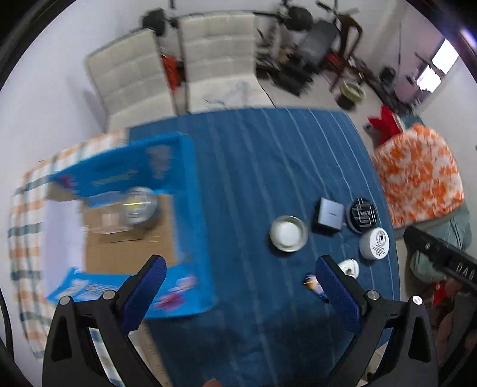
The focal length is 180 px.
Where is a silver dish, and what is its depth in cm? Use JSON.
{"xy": [288, 233], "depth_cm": 31.7}
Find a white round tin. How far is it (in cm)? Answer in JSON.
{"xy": [375, 243], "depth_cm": 30.1}
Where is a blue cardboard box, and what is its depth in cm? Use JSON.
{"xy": [191, 190], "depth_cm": 23.3}
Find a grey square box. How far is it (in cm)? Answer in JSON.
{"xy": [329, 213], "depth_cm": 32.4}
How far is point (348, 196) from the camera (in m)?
0.365
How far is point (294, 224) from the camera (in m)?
0.322
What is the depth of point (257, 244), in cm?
32.5
